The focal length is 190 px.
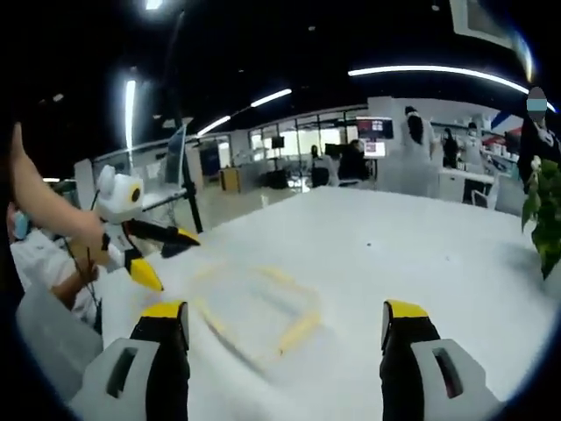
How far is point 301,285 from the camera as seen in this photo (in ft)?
1.057

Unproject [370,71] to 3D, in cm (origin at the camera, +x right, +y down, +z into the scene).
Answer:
(169.5, -282.9, 250.4)

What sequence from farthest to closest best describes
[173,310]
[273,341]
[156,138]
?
[156,138]
[273,341]
[173,310]

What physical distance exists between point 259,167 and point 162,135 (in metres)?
3.035

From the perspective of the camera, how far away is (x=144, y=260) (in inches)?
6.90

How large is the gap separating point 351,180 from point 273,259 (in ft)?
8.234

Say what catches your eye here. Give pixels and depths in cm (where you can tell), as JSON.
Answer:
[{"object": "container", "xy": [256, 314], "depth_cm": 26.4}, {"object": "seated person", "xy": [44, 264]}]

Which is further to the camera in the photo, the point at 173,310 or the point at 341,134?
the point at 341,134

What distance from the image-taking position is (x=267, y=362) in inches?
7.05

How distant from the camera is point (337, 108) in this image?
4.466m

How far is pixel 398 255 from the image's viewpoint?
0.358m

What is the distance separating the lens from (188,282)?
13.70 inches

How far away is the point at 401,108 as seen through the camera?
11.646 feet

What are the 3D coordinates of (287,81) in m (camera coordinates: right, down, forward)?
(0.102, -3.125, 3.473)

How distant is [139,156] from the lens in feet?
12.416

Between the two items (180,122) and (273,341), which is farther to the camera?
(180,122)

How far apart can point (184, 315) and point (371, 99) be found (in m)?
5.580

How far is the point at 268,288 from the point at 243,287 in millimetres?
50
